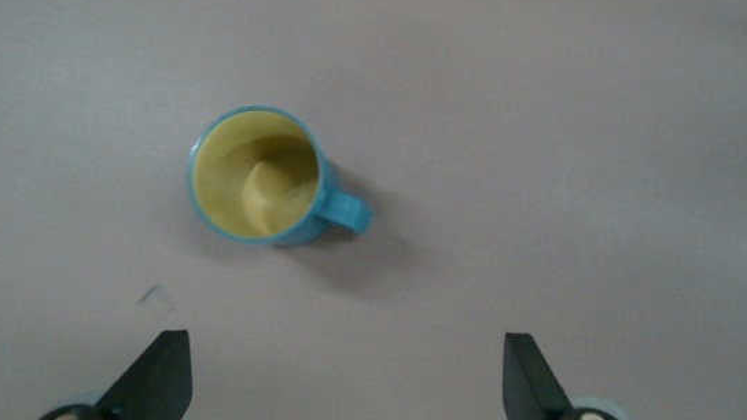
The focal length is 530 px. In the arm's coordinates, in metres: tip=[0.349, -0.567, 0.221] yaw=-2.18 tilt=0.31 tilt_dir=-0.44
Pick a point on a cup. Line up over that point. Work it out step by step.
Cup: at (261, 180)
Going straight down, the gripper lands at: (386, 315)
Gap right in the picture ≈ -0.092 m
Gap up in the picture ≈ 0.100 m
Picture right, in the arm's axes = (cos(yaw), sin(yaw)) = (cos(-2.18), sin(-2.18)) = (-0.572, -0.820)
Picture up, in the arm's axes = (-sin(yaw), cos(yaw)) = (0.820, -0.572)
Move = gap right * picture right + gap up * picture up = -0.092 * (-0.572, -0.820) + 0.100 * (0.820, -0.572) = (0.135, 0.018) m
Goal = tip + move = (0.349, -0.567) + (0.135, 0.018) = (0.484, -0.549) m
Distance to move = sqrt(0.135^2 + 0.018^2) = 0.136 m
Lined up before moving (within 0.02 m)? 0.136 >= 0.02, so no
